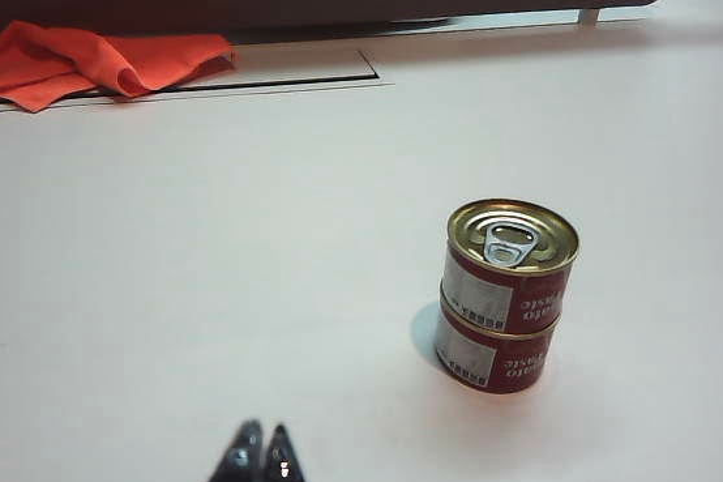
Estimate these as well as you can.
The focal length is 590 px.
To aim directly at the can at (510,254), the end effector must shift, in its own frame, down.
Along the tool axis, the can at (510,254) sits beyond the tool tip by 14cm.
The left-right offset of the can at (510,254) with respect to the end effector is 9cm right.
